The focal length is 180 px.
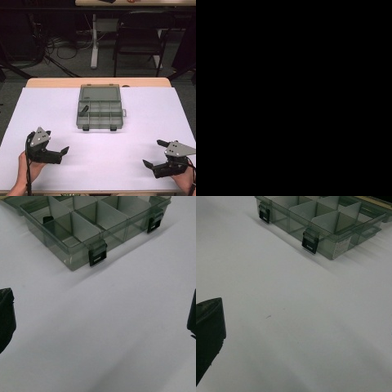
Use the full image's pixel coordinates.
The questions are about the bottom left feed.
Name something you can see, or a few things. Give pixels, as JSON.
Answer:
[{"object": "box", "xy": [91, 220]}]

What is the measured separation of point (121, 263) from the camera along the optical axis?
246 millimetres

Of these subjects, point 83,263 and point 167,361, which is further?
point 83,263

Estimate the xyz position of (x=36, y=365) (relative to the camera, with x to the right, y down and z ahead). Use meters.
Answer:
(-0.058, 0.067, 0.162)

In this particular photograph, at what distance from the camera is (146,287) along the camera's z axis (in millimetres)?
223

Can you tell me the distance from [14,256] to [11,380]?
167 millimetres

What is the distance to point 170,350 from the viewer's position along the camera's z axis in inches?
6.98

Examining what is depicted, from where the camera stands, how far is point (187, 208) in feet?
1.11

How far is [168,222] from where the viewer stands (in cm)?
30.9

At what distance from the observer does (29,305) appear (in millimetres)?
200

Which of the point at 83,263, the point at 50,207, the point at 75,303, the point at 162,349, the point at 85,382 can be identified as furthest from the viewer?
the point at 50,207

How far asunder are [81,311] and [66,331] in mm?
29

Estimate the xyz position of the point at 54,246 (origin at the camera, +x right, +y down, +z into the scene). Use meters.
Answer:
(-0.058, -0.064, 0.233)

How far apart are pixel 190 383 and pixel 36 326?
15.7 cm

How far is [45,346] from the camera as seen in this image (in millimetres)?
173

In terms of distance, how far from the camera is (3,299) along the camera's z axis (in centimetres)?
7.9

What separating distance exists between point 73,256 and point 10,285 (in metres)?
0.09

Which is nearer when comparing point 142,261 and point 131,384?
point 131,384
